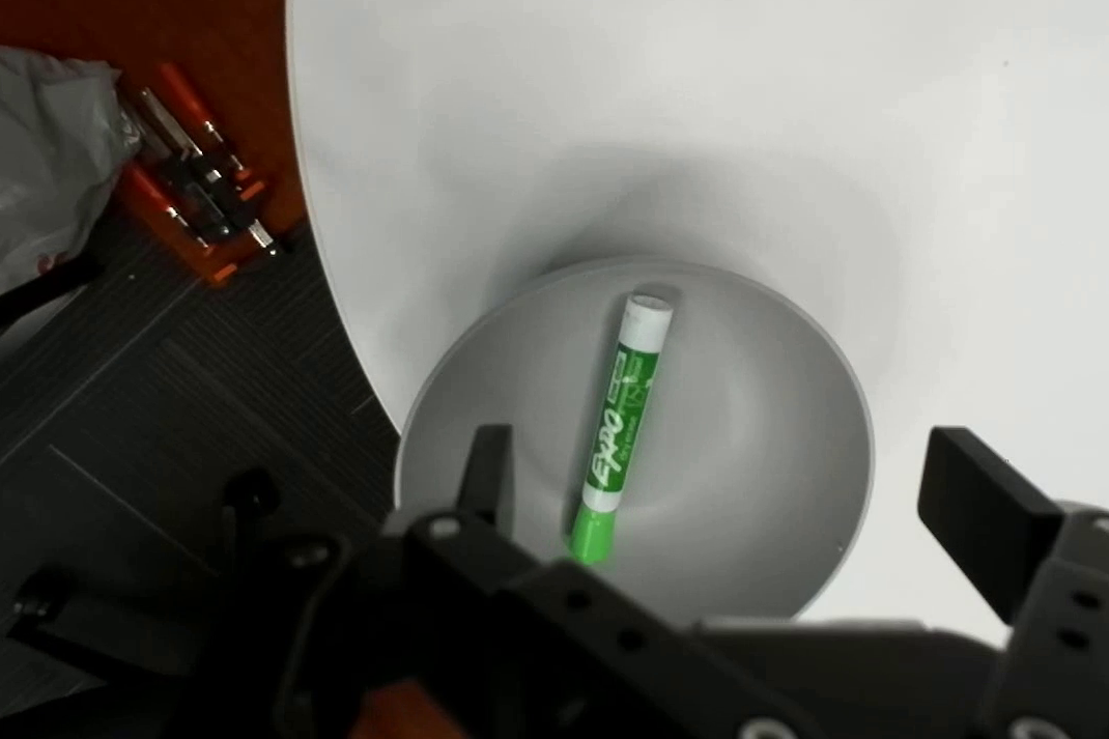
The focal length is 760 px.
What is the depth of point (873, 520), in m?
0.364
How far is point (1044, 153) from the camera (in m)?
0.303
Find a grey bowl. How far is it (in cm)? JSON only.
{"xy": [748, 481], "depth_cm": 32.4}
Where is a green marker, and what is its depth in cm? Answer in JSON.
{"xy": [647, 315], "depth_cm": 28.4}
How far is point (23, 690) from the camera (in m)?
1.282
